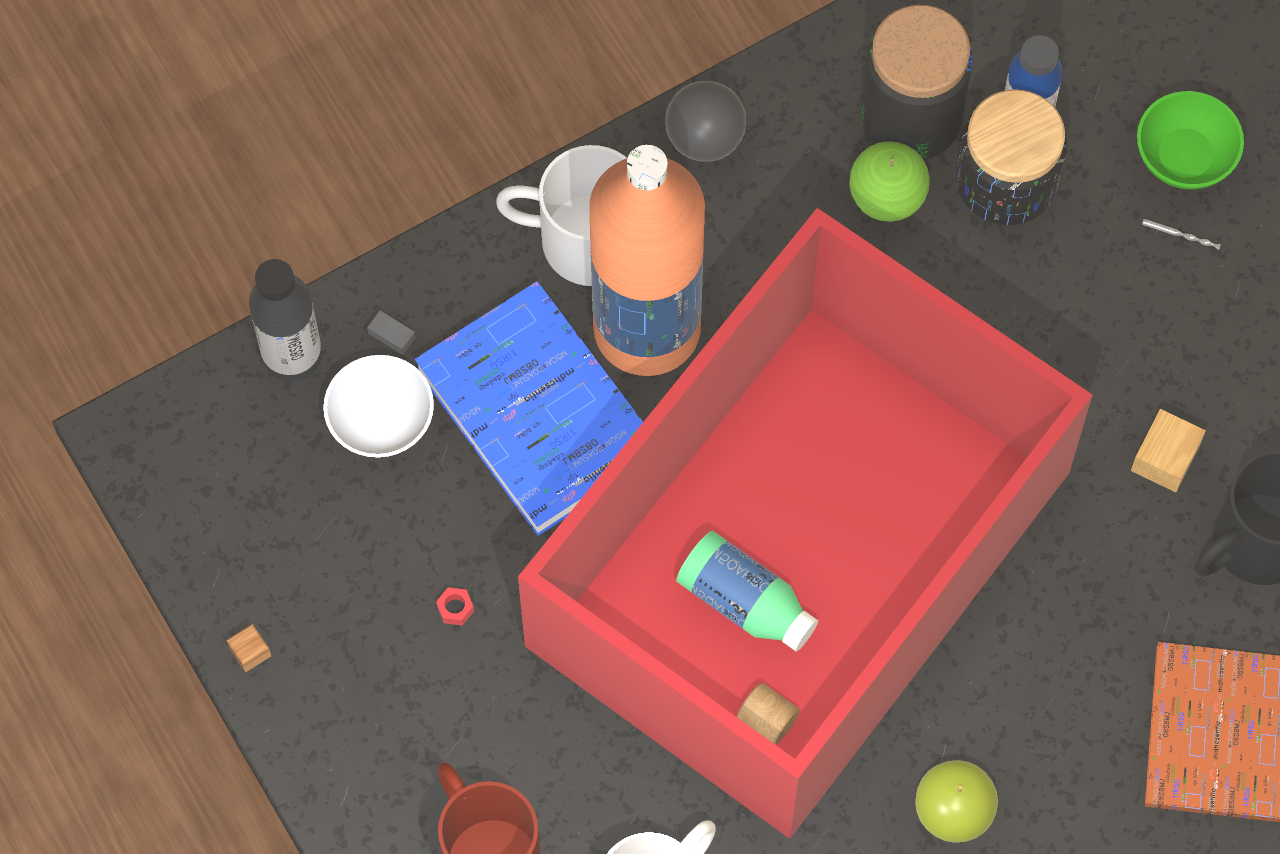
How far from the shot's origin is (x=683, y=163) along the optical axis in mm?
3116

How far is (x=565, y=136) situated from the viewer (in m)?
3.967

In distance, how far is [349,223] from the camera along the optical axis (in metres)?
3.930

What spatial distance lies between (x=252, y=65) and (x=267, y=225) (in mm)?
189

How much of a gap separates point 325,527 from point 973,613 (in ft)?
1.711

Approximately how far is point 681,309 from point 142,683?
3.366ft

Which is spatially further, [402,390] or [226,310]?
[226,310]

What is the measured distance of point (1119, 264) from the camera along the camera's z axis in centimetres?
308.2

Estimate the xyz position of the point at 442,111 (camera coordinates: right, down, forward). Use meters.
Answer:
(-0.210, -0.335, 3.977)

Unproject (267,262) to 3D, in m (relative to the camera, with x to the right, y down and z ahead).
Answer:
(-0.290, -0.128, 2.912)

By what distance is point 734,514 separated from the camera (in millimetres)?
2999

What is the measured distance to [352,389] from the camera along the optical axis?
9.952 feet

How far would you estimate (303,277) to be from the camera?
153.86 inches

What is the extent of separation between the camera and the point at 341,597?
297.8 cm

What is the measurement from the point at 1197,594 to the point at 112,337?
4.466 feet

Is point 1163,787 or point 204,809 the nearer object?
point 1163,787
